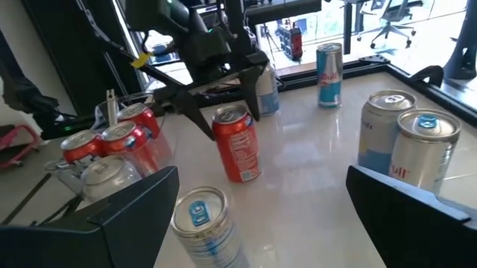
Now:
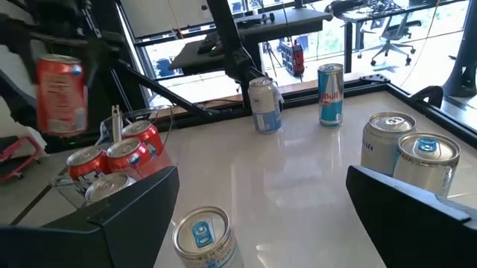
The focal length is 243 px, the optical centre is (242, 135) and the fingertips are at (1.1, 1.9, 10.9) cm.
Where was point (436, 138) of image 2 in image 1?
[436, 114]
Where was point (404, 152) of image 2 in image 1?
[404, 130]
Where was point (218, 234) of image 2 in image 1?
[214, 213]
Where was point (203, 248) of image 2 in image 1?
[200, 226]
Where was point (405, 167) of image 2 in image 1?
[405, 145]
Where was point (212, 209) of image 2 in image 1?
[208, 189]
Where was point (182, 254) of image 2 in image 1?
[180, 233]
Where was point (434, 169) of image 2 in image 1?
[433, 145]
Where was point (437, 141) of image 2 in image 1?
[437, 117]
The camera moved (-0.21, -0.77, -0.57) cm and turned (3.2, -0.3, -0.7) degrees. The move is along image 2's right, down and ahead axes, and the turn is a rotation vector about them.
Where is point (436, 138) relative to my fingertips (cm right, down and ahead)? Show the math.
Same point in image 1: (436, 114)
Lens distortion: small
With the camera's turn undone = (436, 114) rotated by (-3.2, 0.3, 0.7) degrees = (438, 130)
Parallax in y = 130 − 138 = -8 px, too small to triangulate
Estimated depth ≈ 25.6 cm
Right of the camera ≈ 20.7 cm
Down from the camera ≈ 0.3 cm
Offset = (right, down, depth) − fingertips = (20.7, 0.3, 25.6) − (1.1, 1.9, 10.9) = (19.6, -1.6, 14.7) cm
Between the fingers? no
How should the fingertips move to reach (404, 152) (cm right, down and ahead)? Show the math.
Same point in image 1: (404, 130)
Lens distortion: small
With the camera's turn undone = (404, 130) rotated by (-3.2, 0.3, 0.7) degrees = (406, 146)
Parallax in y = 146 − 152 = -6 px, too small to triangulate
Estimated depth ≈ 25.3 cm
Right of the camera = (x − centre x) × depth ÷ focal length = (404 − 242) × 25.3 ÷ 243 = 16.9 cm
Down from the camera = (y − centre y) × depth ÷ focal length = (152 − 135) × 25.3 ÷ 243 = 1.8 cm
Offset = (right, down, depth) − fingertips = (16.9, 1.8, 25.3) − (1.1, 1.9, 10.9) = (15.8, -0.1, 14.4) cm
Between the fingers? no
